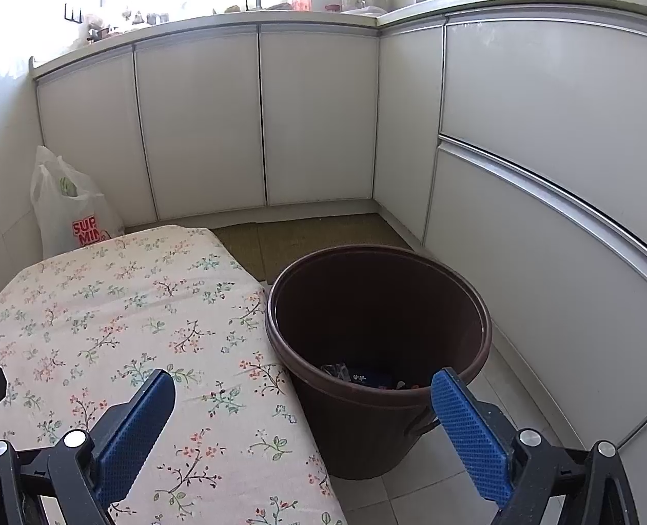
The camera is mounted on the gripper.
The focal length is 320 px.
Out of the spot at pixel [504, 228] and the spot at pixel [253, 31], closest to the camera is the spot at pixel [504, 228].
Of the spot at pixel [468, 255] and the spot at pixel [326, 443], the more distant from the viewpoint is the spot at pixel [468, 255].
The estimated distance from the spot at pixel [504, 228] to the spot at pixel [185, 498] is 0.650m.
